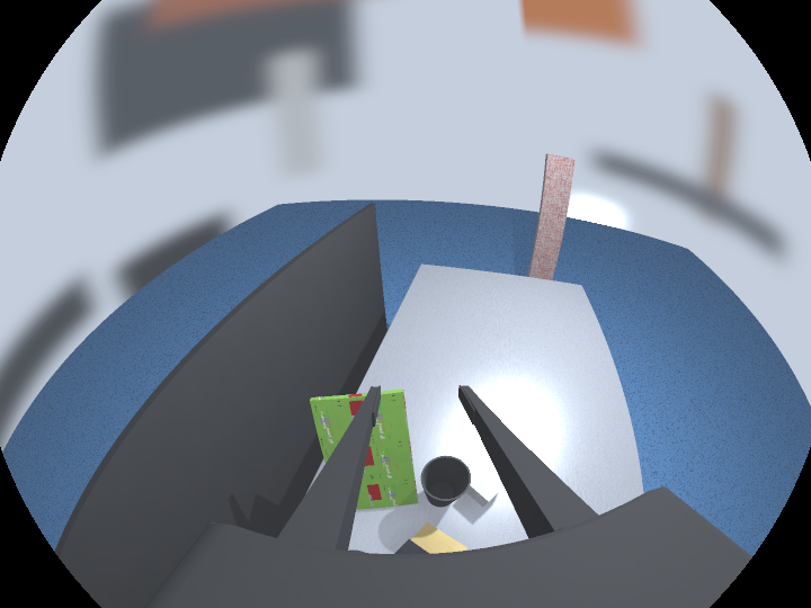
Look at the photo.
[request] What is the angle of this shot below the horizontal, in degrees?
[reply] 36
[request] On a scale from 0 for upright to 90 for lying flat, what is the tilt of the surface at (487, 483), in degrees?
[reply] 90
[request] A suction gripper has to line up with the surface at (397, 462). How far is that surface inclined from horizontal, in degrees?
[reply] 56
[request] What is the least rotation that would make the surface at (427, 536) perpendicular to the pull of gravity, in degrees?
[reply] 0
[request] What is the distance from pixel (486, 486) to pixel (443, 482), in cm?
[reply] 9
